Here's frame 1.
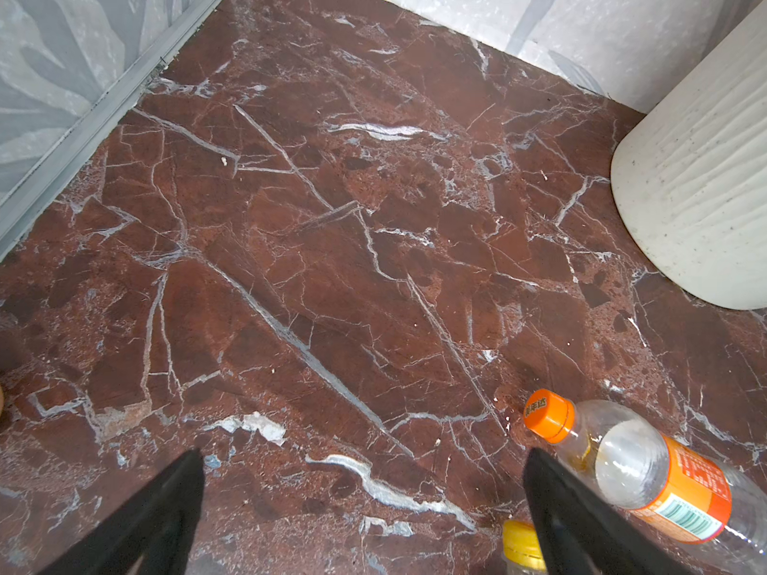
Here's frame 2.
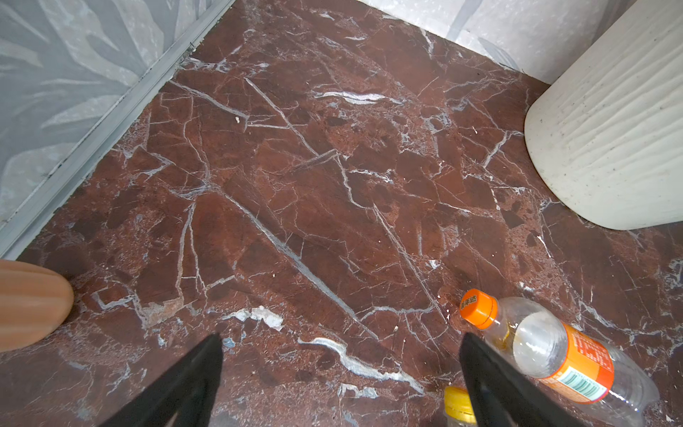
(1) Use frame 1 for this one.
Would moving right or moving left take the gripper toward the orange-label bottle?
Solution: right
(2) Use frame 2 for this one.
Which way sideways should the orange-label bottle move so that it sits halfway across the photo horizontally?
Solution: left
